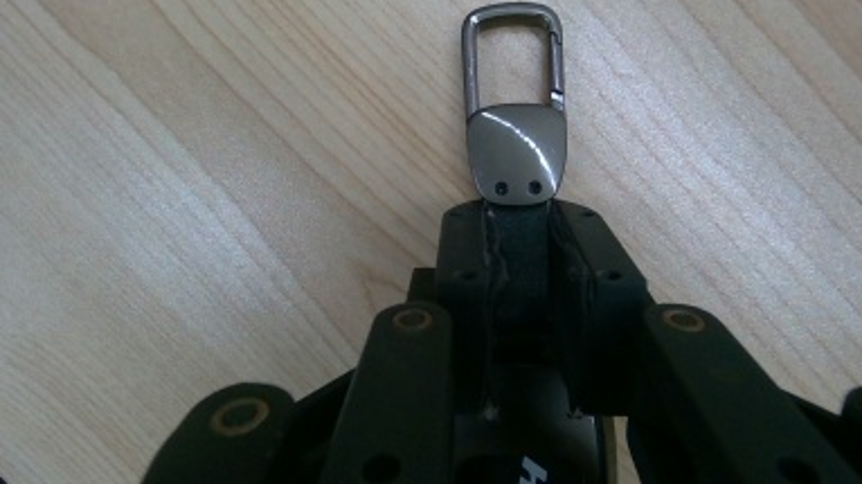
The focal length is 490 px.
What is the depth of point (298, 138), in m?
0.11
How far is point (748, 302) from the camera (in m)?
0.11
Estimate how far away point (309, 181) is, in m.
0.11
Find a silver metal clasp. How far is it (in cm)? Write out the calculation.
Location: (514, 129)
Edge pixels: (467, 106), (564, 101)
Apparent size = √((564 − 467)² + (106 − 101)²) = 97 px
Actual size ≈ 1.7 cm
Distance from the camera = focal length × actual size / apparent size = 490 × 1.7 / 97 = 8.6 cm
